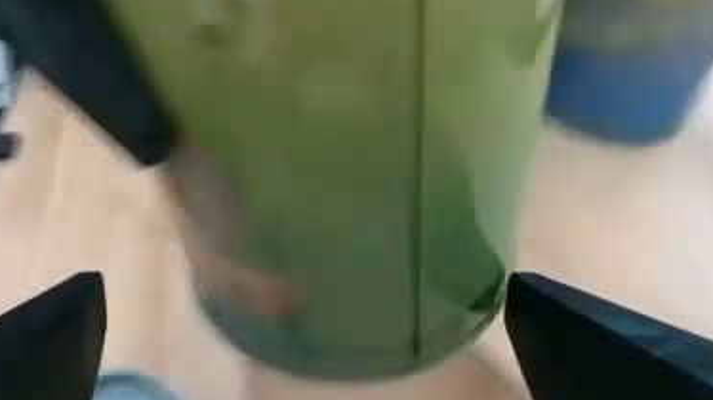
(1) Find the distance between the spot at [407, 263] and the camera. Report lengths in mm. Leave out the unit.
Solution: 101
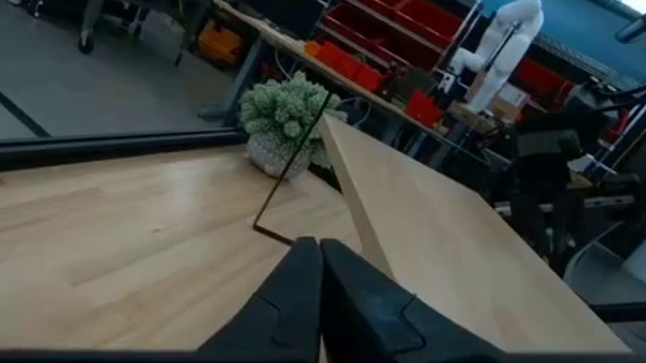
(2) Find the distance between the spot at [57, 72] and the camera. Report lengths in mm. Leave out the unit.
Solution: 2812
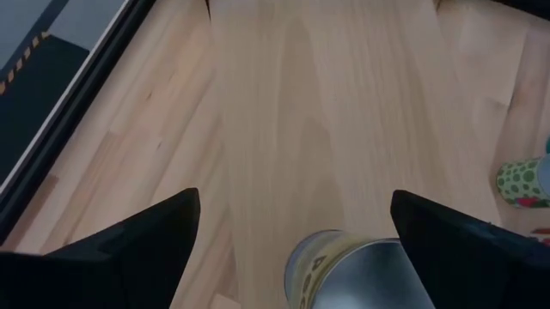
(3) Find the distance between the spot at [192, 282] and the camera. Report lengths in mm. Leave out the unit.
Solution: 319
